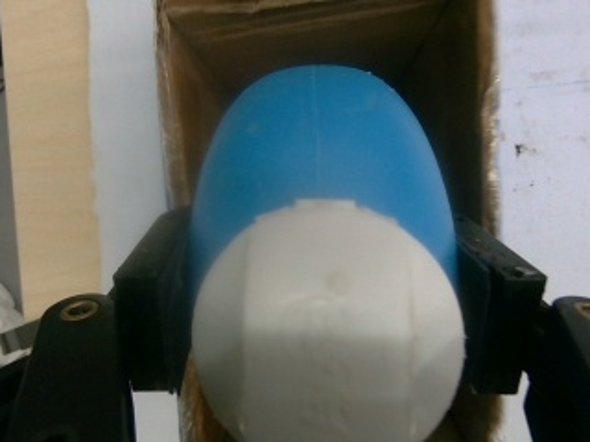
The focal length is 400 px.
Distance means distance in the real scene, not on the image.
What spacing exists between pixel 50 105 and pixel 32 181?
64 millimetres

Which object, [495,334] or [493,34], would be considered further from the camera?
[493,34]

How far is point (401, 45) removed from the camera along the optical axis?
15.4 centimetres

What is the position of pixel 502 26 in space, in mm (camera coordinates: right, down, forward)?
(138, -130, 274)

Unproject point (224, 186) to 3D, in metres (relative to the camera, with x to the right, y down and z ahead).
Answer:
(-0.015, -0.007, 0.081)

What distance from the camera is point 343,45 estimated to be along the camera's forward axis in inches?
5.93

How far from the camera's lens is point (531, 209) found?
0.897ft

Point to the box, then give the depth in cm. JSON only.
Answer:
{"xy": [196, 56], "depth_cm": 14.6}

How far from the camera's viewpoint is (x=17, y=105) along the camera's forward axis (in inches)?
12.58

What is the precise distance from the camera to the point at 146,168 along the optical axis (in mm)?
296

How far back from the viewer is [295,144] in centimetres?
7.9

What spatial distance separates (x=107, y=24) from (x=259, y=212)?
30.1 cm

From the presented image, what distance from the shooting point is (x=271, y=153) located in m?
0.079

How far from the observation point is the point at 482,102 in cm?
12.0

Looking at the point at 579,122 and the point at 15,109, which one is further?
the point at 15,109

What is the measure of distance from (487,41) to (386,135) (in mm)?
62

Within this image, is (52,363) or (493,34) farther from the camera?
(493,34)

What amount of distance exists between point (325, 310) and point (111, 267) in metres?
0.286
